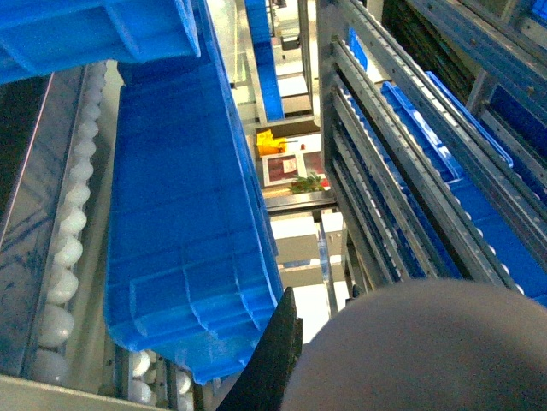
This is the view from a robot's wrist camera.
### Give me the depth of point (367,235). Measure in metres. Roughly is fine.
1.03 metres.

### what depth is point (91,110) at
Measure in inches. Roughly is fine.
20 inches or so.

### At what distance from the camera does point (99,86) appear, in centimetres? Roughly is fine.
About 54 centimetres from the camera.

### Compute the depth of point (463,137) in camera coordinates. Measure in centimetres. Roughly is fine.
Roughly 52 centimetres.

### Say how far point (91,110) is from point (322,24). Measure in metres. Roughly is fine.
Around 0.67 metres.

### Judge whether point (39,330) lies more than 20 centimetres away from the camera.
yes

